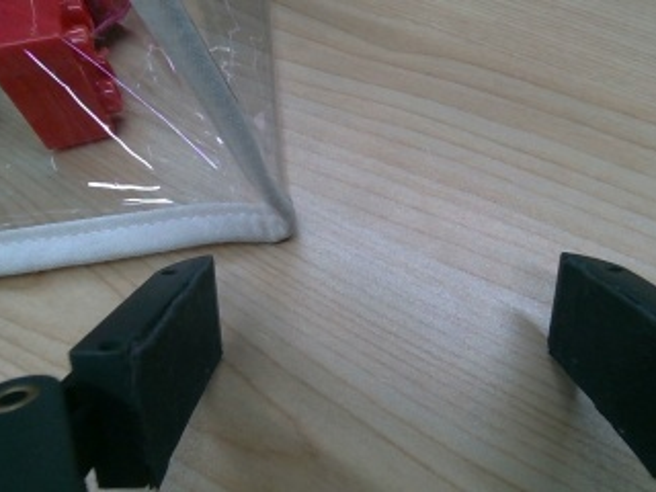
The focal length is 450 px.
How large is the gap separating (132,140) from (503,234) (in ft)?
0.365

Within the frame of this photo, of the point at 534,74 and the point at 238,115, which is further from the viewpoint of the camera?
the point at 534,74

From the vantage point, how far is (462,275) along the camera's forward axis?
11.2 cm

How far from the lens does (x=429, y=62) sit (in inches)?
5.94

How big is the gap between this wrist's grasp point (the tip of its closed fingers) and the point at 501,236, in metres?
0.034

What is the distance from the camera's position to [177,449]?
0.095 m

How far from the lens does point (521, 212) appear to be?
12.0 centimetres

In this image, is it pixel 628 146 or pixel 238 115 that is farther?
pixel 628 146

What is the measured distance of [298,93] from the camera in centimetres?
14.6

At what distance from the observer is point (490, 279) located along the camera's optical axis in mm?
111

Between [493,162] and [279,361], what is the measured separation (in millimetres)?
83

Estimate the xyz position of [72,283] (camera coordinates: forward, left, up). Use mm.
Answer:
(115, 64, -10)

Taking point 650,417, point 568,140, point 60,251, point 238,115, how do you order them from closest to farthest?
1. point 650,417
2. point 238,115
3. point 60,251
4. point 568,140

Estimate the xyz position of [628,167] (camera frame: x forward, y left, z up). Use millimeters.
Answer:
(126, -88, 23)

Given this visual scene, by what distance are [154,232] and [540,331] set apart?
0.097 metres

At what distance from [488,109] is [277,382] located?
0.104 metres

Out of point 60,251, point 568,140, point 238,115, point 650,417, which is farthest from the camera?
point 568,140

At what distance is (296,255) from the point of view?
11.6 cm

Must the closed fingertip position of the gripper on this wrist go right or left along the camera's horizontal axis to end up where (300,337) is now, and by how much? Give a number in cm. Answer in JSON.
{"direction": "left", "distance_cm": 2.0}

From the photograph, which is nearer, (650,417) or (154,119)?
(650,417)

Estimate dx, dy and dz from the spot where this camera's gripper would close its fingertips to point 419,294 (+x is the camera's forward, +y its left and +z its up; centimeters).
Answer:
(-0.2, -0.9, -0.5)

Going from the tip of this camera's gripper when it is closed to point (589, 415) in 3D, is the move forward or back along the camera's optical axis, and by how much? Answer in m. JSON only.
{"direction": "back", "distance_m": 0.018}

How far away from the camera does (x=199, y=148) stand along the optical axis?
0.134 meters

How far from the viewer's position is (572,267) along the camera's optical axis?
8.2 centimetres

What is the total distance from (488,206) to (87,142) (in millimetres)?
119

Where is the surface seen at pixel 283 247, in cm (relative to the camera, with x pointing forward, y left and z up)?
(11.8, 1.1, 0.0)
